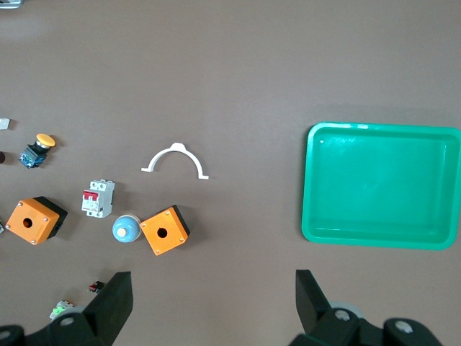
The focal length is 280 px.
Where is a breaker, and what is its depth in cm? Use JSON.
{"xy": [96, 198], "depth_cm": 58.4}
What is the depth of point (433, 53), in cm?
59.2
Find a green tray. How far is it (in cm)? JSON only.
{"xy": [383, 183], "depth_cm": 61.9}
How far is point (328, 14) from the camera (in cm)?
59.6
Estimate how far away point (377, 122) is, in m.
0.610
